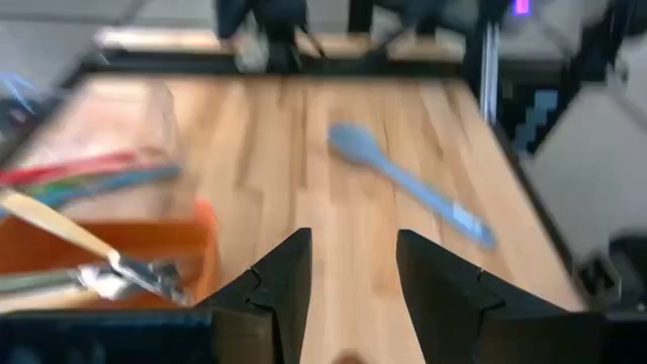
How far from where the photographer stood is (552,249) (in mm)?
399

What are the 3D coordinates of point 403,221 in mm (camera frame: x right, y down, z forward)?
(99, 47, 419)

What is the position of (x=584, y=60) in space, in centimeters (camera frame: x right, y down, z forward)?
(48.8, -23.6, 61.0)

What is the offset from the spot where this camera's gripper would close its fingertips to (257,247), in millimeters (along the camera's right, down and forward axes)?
(-91, 54, 277)

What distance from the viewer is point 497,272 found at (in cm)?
37.7

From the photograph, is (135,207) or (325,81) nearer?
(135,207)

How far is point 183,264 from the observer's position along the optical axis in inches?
13.86

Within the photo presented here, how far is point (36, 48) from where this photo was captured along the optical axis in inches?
89.69

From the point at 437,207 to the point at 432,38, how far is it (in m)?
0.508

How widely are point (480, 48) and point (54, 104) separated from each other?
0.742m

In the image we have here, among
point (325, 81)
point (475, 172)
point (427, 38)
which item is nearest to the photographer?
point (475, 172)

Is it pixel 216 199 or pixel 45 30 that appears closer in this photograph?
pixel 216 199

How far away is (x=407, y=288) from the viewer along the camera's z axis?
9.6 centimetres

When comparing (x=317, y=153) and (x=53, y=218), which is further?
(x=317, y=153)

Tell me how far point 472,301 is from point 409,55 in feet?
2.283

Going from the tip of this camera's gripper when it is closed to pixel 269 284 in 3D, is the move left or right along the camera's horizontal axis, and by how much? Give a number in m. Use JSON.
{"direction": "left", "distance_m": 0.022}

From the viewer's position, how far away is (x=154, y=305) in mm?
328

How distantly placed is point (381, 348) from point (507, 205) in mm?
265

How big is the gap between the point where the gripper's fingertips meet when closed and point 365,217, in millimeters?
315

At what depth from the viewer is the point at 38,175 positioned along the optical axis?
1.372 feet

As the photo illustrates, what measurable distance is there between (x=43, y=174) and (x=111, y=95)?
0.208 meters

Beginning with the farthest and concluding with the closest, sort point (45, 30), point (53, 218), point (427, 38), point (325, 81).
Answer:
point (45, 30) → point (427, 38) → point (325, 81) → point (53, 218)

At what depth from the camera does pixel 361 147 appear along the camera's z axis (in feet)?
1.595

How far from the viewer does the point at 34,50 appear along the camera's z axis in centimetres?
226.6

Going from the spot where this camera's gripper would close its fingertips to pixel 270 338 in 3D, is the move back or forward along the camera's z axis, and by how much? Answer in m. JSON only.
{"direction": "back", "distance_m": 0.052}

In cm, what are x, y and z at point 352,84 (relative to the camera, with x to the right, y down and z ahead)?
(5.0, -19.2, 62.4)

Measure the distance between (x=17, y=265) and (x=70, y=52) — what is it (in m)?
2.659
